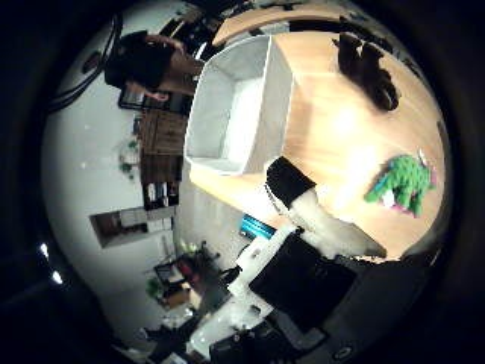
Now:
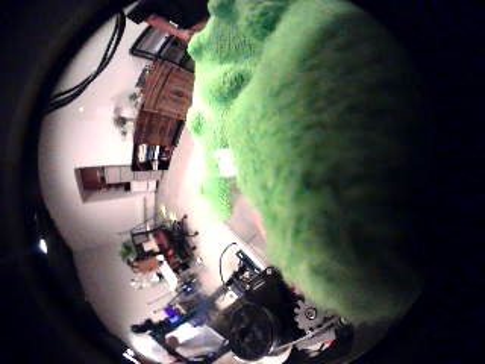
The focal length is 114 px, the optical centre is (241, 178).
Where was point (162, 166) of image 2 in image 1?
[173, 201]
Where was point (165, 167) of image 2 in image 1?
[176, 202]
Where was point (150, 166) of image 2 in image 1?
[161, 203]
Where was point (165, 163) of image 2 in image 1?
[175, 198]
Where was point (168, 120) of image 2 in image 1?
[168, 158]
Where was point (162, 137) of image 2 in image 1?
[167, 174]
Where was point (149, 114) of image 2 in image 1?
[150, 156]
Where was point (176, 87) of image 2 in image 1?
[167, 128]
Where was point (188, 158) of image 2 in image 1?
[193, 186]
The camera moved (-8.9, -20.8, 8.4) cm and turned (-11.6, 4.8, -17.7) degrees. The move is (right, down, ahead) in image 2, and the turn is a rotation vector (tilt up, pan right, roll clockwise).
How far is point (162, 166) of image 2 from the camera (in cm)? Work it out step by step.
In image 1: (173, 201)
Lens distortion: too large to triangulate
Depth ~ 226.3 cm
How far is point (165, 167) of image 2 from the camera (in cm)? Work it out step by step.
In image 1: (176, 202)
Lens distortion: too large to triangulate
Depth ~ 232.6 cm
